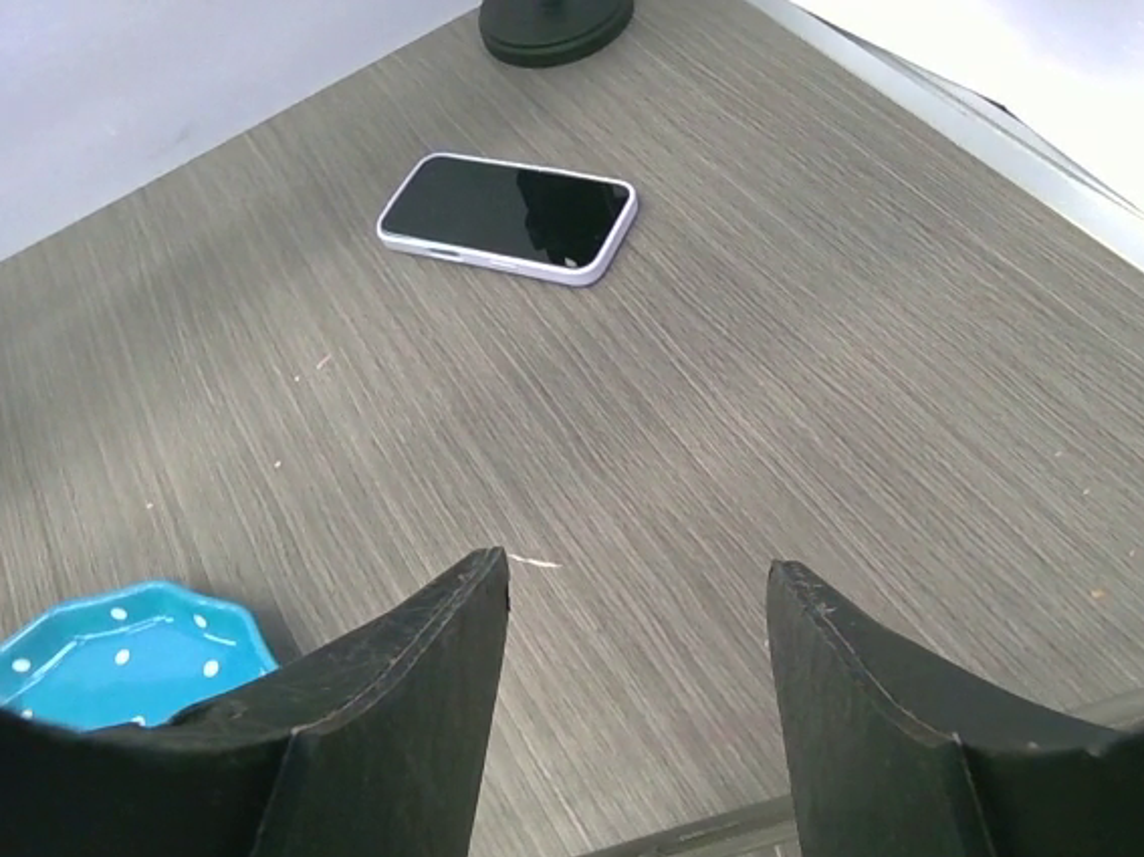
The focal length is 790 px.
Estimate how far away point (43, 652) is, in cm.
36.7
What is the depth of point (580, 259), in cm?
43.8
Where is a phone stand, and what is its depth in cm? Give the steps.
Pixel: (521, 31)
Opposite edges: (481, 34), (620, 34)
Span in the image = 620 - 481 = 139 px
Physical span: about 9.9 cm
Depth = focal length * physical span / span in the image = 790 * 9.9 / 139 = 56.3 cm
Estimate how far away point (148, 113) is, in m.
0.591
